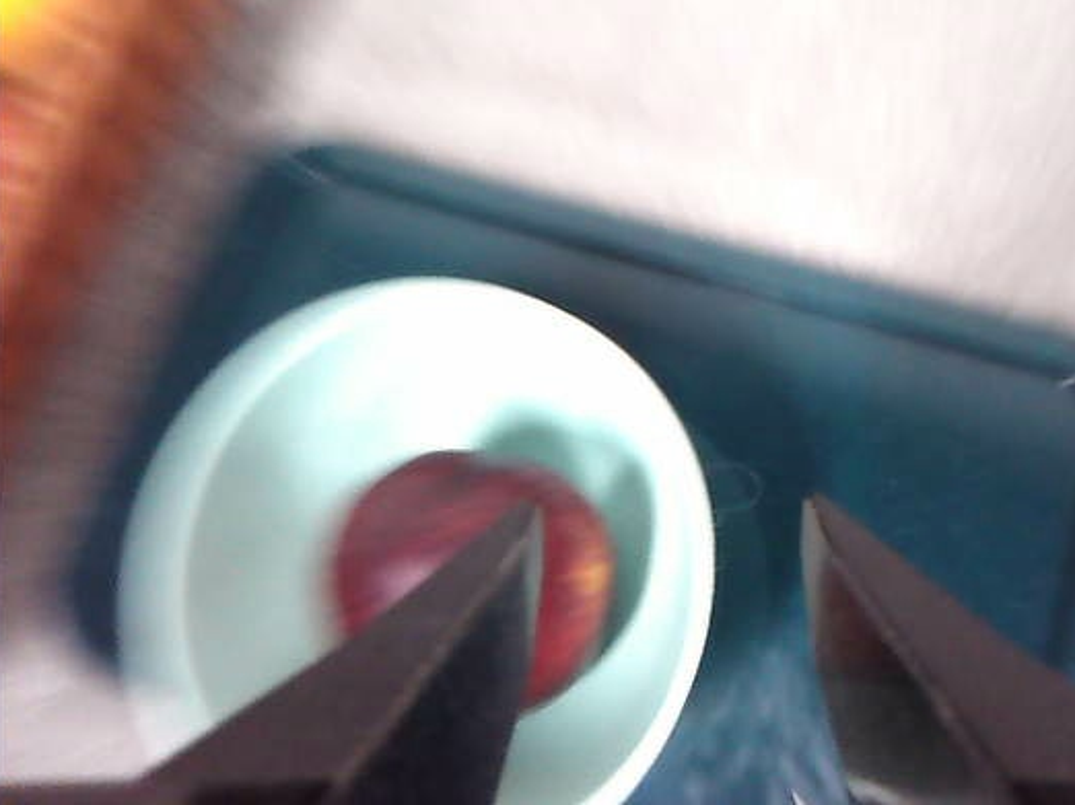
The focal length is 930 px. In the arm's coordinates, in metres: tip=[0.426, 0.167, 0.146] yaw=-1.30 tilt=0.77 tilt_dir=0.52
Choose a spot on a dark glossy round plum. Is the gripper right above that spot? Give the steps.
Dark glossy round plum: pixel (571, 583)
Where the gripper would land: (774, 598)
Error right in the picture: about -0.038 m
Error up in the picture: about -0.001 m
Picture right, in the arm's axes = (cos(yaw), sin(yaw)) = (cos(-1.30), sin(-1.30)) = (0.267, -0.964)
Picture up, in the arm's axes = (-sin(yaw), cos(yaw)) = (0.964, 0.267)
Move = error right * picture right + error up * picture up = -0.038 * (0.267, -0.964) + (-0.001) * (0.964, 0.267) = (-0.011, 0.036) m
New position = tip + move = (0.426, 0.167) + (-0.011, 0.036) = (0.415, 0.203) m
Length of the move = sqrt((-0.011)^2 + 0.036^2) = 0.038 m
Lined up (within 0.02 m)? 0.038 >= 0.02, so no
